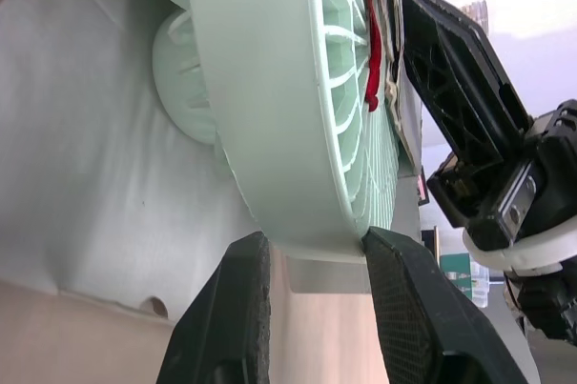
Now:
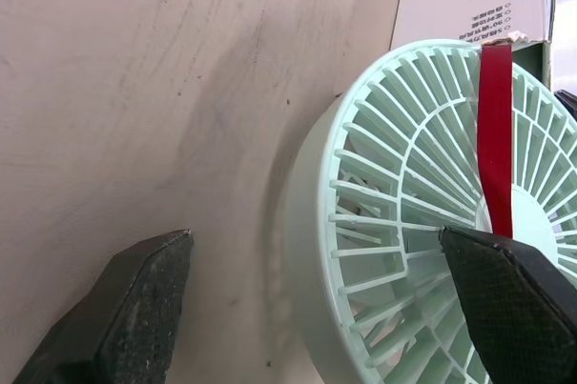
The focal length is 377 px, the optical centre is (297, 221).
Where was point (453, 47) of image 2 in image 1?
out of view
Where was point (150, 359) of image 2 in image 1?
on the gripper
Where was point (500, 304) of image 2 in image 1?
on the gripper
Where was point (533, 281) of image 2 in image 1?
on the gripper
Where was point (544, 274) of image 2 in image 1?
on the gripper
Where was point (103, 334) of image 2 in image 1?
on the gripper
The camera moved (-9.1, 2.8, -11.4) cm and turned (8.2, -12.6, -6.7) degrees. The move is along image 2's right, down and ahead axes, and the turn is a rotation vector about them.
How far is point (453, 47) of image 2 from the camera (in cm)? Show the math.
Same point in image 1: out of view, so can't triangulate
Estimated depth ≈ 12.3 cm
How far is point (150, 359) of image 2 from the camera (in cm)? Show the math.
Same point in image 1: it moves with the camera, so can't triangulate
Estimated depth ≈ 7.1 cm
